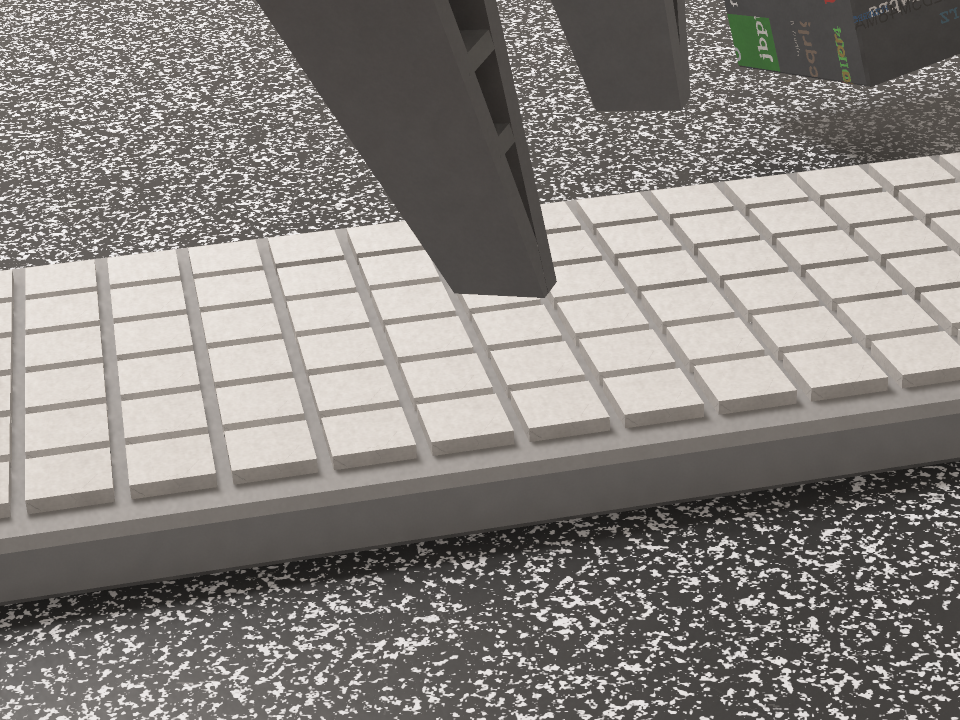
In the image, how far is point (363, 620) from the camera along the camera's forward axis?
13.60 inches

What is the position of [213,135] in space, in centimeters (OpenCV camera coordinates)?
(-8.0, -6.7, 58.1)

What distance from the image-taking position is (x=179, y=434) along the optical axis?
377mm

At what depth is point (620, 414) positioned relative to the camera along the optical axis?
378 mm

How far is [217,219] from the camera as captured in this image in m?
0.520

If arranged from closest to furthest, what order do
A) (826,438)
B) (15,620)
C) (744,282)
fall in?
(15,620) < (826,438) < (744,282)

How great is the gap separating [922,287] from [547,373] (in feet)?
0.293

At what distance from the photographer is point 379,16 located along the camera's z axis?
0.217 metres

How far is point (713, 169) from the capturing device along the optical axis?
53.6 cm

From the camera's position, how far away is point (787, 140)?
0.554 metres

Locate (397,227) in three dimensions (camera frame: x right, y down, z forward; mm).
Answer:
(-20, -32, 465)

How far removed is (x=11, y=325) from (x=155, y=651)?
113 millimetres

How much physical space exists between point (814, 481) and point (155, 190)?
23.6 centimetres

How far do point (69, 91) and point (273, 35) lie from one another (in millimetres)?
80

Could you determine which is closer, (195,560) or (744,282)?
(195,560)

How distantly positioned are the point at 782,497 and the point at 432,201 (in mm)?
158

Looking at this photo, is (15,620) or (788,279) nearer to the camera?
(15,620)

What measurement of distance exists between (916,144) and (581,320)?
0.175 metres

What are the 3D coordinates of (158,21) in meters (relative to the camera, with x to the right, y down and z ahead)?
(-0.115, -0.121, 0.693)

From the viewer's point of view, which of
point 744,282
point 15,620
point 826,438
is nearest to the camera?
point 15,620

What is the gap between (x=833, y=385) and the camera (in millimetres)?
381

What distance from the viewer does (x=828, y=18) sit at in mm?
512

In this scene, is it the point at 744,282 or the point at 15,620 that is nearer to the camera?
the point at 15,620
